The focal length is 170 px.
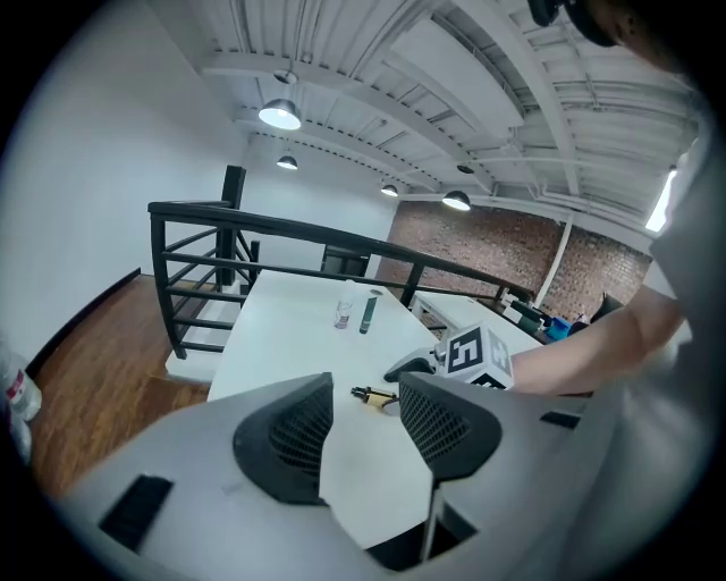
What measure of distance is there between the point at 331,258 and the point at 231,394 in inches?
253.64

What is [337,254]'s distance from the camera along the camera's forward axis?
6435mm

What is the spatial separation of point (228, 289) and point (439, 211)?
543.9 cm

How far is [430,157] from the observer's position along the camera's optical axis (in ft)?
10.90

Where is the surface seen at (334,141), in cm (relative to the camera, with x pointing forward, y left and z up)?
(322.8, 73.8, 330.1)

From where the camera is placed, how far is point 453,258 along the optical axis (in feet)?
14.03

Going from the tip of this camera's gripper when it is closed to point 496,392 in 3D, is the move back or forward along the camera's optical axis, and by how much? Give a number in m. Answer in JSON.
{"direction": "back", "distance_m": 0.057}

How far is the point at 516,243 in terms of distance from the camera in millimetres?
2853

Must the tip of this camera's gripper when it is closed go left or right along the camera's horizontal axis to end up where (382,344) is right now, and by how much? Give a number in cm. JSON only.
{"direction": "right", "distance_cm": 3.8}

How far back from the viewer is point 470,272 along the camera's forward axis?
1.29 meters

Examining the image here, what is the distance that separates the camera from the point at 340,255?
6504 millimetres

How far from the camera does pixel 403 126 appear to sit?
6.731 ft

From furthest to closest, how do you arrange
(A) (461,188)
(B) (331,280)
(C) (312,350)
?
(A) (461,188)
(B) (331,280)
(C) (312,350)

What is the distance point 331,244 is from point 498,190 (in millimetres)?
4548

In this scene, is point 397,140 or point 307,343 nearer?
point 307,343

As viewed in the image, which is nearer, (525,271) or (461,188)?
(525,271)

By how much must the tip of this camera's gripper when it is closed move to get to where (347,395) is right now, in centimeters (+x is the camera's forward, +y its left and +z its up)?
(17.8, 4.3, -15.3)

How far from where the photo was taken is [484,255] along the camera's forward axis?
349.8 centimetres

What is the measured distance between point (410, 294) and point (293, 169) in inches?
217.01

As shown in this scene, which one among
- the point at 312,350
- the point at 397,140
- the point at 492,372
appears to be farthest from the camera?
the point at 397,140

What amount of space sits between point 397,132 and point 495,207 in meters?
2.75

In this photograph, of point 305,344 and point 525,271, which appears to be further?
point 525,271

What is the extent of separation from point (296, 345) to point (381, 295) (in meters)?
0.51

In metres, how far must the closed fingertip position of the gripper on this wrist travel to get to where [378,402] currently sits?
0.23

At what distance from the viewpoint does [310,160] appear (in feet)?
14.85

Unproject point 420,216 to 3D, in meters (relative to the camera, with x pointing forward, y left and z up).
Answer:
(5.496, -1.840, 2.356)

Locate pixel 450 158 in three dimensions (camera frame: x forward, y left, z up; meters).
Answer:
(2.511, -1.531, 2.301)
